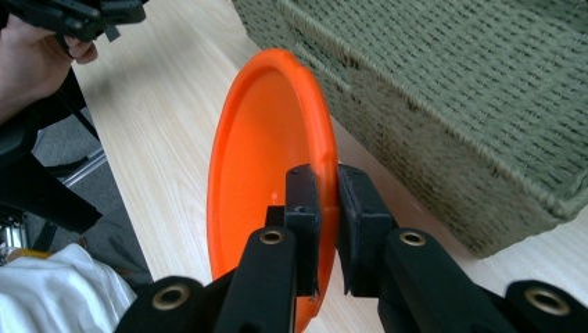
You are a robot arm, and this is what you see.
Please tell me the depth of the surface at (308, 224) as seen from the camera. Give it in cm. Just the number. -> 7.5
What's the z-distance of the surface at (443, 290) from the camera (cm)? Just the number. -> 5.3
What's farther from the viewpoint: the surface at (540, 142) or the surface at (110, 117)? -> surface at (110, 117)
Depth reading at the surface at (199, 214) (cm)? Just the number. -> 32.0
